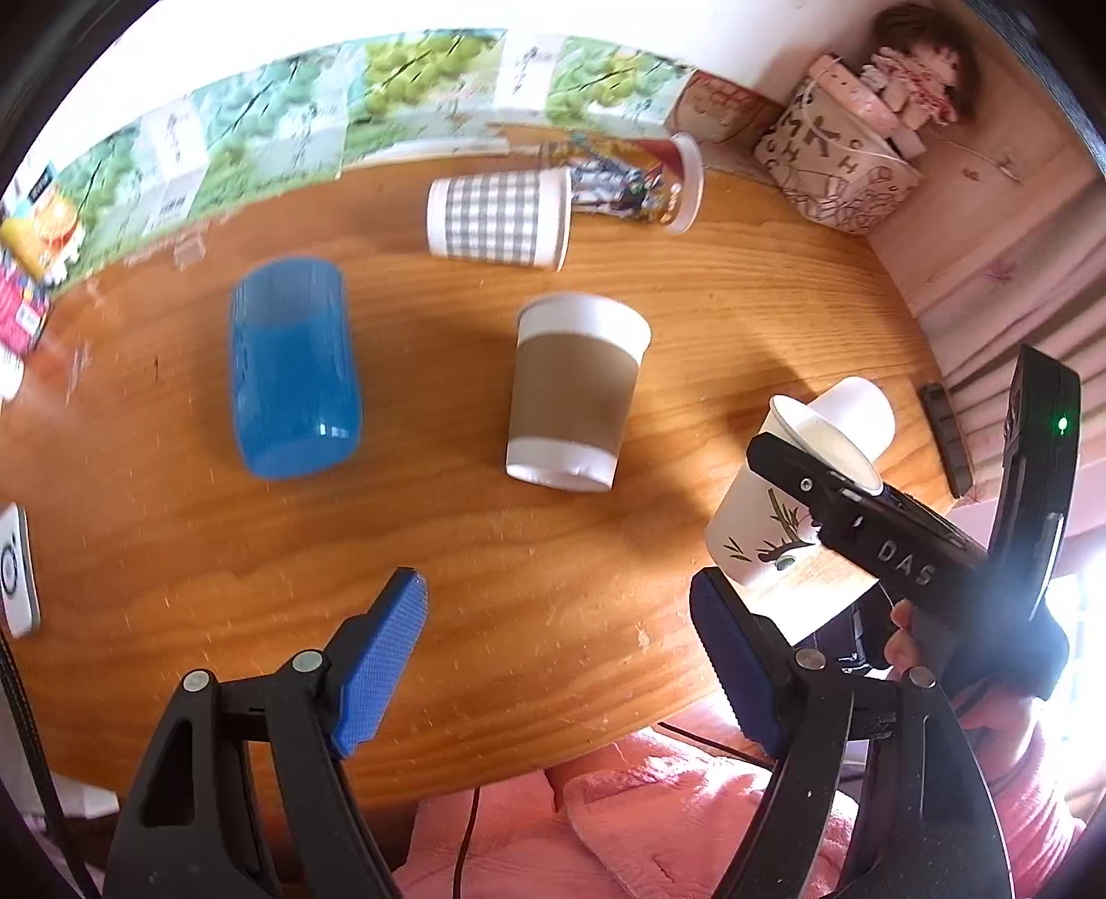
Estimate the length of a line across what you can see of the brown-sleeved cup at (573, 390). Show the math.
Real size ≈ 5.6 cm
Opposite edges: (514, 378), (630, 403)
Size in the image = √((630 − 514)² + (403 − 378)²) = 119 px
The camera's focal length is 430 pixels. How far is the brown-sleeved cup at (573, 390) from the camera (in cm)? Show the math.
Depth = focal length × real size / size in the image = 430 × 5.6 / 119 = 20.2 cm
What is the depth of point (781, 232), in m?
0.379
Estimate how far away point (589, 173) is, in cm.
24.8
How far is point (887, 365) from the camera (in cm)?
36.4
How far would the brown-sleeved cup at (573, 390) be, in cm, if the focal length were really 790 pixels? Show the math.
Depth = focal length × real size / size in the image = 790 × 5.6 / 119 = 37.2 cm
